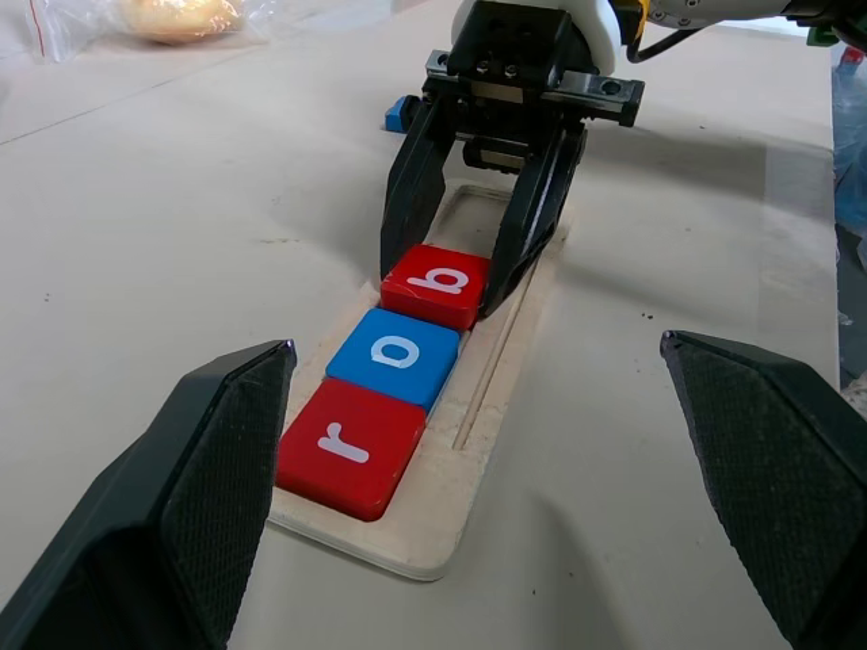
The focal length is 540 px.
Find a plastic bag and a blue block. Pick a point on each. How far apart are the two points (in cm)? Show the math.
Plastic bag: pixel (64, 26), depth: about 34.1 cm
Blue block: pixel (401, 358), depth: about 13.9 cm
Offset in the image plane: about 30.4 cm
Depth offset = 34.1 - 13.9 = 20.2 cm
Total distance = sqrt(offset in the image plane^2 + depth offset^2) = sqrt(30.4^2 + 20.2^2) = 36.5 cm
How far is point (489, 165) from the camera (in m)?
0.209
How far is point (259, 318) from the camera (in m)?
0.165
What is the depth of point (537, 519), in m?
0.117
